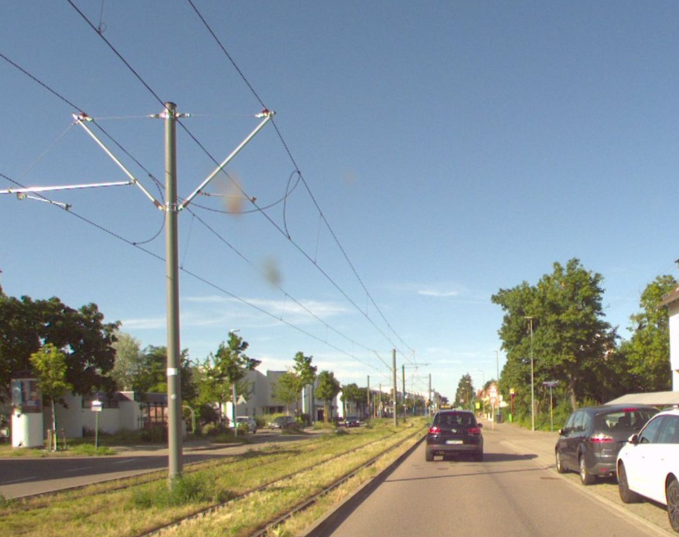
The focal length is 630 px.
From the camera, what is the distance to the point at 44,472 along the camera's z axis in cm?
2280

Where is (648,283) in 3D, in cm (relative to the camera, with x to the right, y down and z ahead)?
(2417, 89, 4674)

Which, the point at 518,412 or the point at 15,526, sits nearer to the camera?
the point at 15,526

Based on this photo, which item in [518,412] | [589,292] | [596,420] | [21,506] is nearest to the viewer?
[596,420]

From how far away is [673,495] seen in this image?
7.01 m

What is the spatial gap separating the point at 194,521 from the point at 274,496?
2.86 m

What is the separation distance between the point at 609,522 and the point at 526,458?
13010mm

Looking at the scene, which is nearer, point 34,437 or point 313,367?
point 34,437

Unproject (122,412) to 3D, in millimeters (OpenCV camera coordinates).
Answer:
(-18220, 12521, 57004)

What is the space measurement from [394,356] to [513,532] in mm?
50203

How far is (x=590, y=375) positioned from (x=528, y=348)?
1139cm

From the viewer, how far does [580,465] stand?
12155 millimetres

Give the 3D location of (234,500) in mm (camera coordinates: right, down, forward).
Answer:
(-1825, 4047, 11067)

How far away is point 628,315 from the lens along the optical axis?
1798 inches

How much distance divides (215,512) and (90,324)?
1380 inches

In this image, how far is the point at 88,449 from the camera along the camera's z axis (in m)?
33.1

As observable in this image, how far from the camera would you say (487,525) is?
7842 mm

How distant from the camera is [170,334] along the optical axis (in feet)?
39.9

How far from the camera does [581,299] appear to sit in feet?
148

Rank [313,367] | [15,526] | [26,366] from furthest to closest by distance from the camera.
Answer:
[313,367] → [26,366] → [15,526]

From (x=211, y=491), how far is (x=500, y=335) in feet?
137

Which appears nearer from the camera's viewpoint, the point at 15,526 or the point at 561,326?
the point at 15,526

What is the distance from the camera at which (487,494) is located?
10998 millimetres
